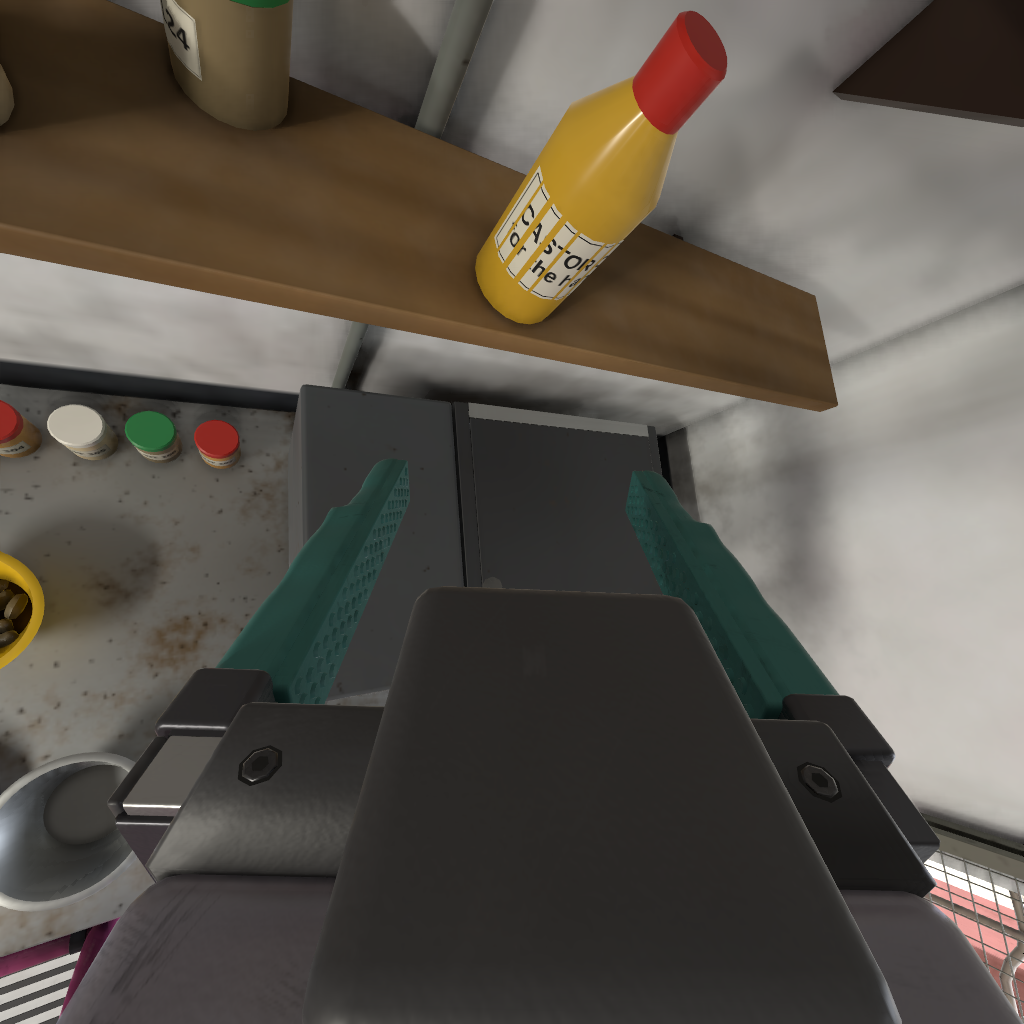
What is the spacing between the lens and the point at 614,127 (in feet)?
0.64

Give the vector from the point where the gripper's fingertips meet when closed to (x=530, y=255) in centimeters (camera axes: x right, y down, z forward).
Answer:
(0.7, -13.0, 8.0)

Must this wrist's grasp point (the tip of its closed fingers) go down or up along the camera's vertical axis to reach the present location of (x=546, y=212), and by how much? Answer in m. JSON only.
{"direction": "up", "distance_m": 0.140}

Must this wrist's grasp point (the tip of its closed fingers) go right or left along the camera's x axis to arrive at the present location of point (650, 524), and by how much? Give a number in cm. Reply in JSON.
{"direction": "right", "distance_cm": 4.0}

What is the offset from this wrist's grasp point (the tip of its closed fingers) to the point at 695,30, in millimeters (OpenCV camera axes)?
(66, -171, 3)

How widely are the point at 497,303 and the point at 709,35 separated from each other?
0.15 m

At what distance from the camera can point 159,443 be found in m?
0.60

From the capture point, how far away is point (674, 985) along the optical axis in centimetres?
2.3

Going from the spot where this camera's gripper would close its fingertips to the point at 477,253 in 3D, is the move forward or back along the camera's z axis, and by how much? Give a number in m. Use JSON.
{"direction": "forward", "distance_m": 0.126}

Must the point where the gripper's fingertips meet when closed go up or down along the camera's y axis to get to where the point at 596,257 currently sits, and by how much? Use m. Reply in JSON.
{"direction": "up", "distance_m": 0.127}

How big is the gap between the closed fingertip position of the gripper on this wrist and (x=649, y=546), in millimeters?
53

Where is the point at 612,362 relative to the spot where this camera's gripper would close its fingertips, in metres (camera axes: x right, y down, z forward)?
(0.074, -0.104, 0.176)

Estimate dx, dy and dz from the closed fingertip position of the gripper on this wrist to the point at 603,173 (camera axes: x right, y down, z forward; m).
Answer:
(0.038, -0.141, 0.034)

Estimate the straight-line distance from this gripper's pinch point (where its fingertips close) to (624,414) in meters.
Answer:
0.81

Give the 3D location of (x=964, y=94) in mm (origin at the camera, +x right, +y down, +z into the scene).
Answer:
(256, -236, 257)

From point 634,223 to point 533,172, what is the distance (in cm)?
5.7

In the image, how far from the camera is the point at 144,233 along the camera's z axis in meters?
0.21

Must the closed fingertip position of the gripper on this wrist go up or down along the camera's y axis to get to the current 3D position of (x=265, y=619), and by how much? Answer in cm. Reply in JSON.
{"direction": "down", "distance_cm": 3.1}

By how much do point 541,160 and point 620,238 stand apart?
2.09 inches

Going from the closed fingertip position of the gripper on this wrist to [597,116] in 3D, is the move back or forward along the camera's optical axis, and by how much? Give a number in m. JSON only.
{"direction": "forward", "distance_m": 0.028}
